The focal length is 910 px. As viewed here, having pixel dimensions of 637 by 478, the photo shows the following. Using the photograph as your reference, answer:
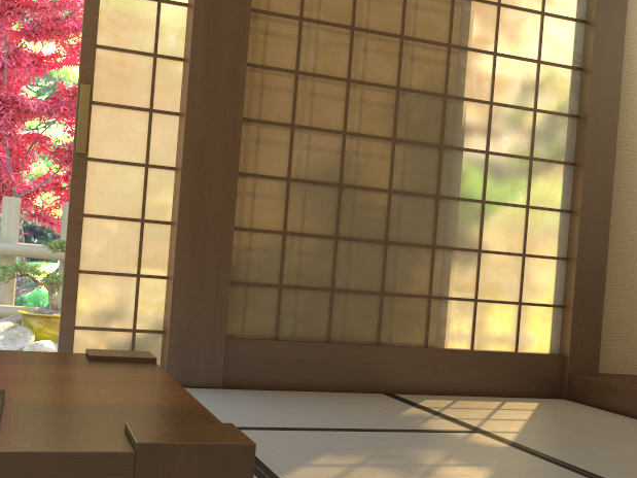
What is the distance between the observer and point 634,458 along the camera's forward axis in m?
3.00

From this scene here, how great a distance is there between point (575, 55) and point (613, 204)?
812 millimetres

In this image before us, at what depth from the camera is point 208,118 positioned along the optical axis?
4.10 m

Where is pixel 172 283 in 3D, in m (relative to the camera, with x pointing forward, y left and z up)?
(4.04, 0.64, -0.20)

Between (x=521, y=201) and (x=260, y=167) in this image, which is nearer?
(x=260, y=167)

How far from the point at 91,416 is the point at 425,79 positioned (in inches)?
141

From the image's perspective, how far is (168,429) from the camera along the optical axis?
1.07 meters

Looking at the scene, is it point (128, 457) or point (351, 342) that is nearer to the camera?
point (128, 457)

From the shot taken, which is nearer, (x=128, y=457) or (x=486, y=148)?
(x=128, y=457)

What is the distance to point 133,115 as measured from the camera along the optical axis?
4204mm

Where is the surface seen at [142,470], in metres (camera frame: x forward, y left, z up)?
(0.98, 0.19, -0.25)

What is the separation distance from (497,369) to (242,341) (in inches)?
52.1

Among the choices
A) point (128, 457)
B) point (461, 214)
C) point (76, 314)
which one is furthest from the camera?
point (461, 214)

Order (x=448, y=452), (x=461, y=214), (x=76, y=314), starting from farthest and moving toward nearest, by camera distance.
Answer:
1. (x=461, y=214)
2. (x=76, y=314)
3. (x=448, y=452)

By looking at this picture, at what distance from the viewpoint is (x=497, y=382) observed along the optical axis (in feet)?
14.9

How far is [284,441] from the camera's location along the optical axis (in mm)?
2907

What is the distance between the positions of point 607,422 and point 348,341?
1.26 metres

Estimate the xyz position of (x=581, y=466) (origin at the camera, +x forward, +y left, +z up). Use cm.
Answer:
(282, -83, -72)

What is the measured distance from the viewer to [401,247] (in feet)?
14.6

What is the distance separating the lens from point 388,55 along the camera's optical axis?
445 cm

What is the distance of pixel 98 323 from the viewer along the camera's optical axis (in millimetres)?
4145

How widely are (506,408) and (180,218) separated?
1.69m

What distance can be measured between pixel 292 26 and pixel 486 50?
1.00 meters
